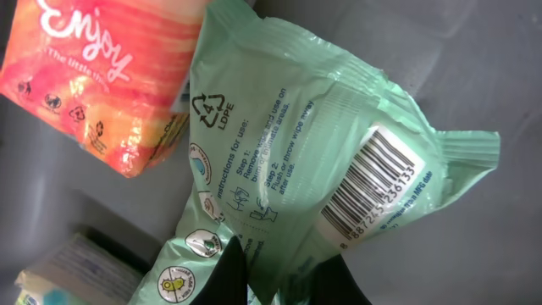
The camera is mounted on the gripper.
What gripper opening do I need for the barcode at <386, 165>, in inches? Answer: 0.6 in
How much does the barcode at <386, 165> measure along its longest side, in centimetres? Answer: 2.8 cm
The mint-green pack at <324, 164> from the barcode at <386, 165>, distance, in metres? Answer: 0.015 m
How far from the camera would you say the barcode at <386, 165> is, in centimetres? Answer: 6.7 cm
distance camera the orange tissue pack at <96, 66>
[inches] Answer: 3.0 in
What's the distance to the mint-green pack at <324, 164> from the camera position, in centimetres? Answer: 6.7 cm
